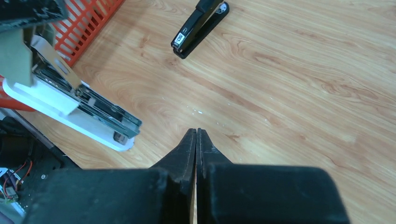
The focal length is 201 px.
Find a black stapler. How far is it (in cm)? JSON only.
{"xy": [201, 26], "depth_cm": 38.7}
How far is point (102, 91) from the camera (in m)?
0.424
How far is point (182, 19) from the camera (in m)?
0.437
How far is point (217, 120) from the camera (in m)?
0.359
